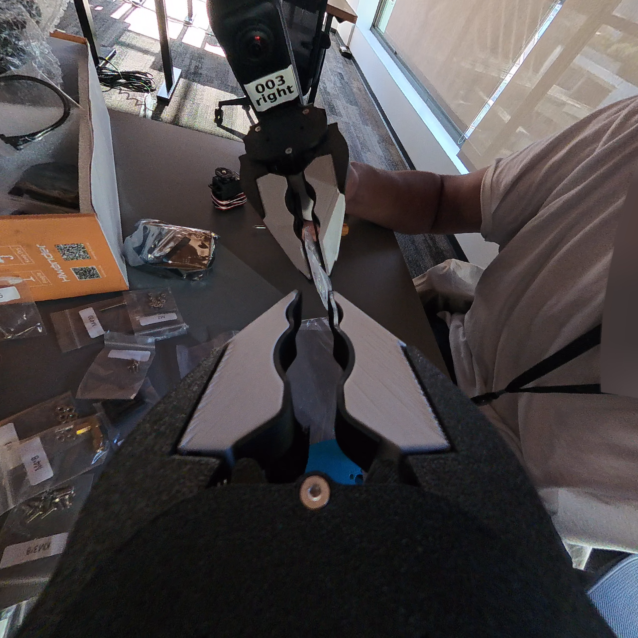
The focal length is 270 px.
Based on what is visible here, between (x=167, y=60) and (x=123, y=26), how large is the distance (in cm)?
105.6

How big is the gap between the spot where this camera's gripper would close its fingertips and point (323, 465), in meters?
0.13

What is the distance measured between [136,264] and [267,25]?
0.21m

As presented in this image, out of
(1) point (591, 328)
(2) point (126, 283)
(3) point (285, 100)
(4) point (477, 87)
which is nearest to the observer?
(3) point (285, 100)

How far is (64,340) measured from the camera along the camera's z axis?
223 mm

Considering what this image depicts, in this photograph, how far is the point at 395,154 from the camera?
2562 mm

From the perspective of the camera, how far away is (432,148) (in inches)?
87.42

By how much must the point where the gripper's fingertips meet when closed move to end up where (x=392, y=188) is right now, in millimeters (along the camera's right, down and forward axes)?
(111, -183, 253)

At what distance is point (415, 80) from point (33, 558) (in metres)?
3.75

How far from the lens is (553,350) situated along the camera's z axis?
0.33m

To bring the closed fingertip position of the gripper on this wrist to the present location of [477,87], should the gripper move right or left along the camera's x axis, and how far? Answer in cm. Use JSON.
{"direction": "right", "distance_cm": 115.5}

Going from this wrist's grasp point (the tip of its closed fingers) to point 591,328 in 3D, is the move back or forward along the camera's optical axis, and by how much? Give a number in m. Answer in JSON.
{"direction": "forward", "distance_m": 0.134}

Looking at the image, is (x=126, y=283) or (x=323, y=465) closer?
(x=323, y=465)

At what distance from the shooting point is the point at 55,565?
0.16 meters

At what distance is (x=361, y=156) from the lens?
2323 millimetres

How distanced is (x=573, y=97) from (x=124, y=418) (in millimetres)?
2281

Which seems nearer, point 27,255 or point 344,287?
point 27,255

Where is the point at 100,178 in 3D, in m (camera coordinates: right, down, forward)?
(-0.198, -0.127, 0.242)

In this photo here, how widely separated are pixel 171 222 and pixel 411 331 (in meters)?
0.33

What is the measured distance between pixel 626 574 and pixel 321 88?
386.0 centimetres

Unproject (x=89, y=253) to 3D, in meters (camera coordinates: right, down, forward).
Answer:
(-0.182, -0.052, 0.212)

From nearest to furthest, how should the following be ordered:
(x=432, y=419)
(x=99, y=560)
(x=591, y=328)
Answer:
(x=99, y=560)
(x=432, y=419)
(x=591, y=328)

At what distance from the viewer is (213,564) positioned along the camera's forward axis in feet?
0.14

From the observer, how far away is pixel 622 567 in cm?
39.0

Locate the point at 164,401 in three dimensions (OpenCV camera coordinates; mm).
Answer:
(-43, 23, 74)

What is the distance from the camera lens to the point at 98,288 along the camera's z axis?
0.801ft

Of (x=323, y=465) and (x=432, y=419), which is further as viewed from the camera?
(x=323, y=465)
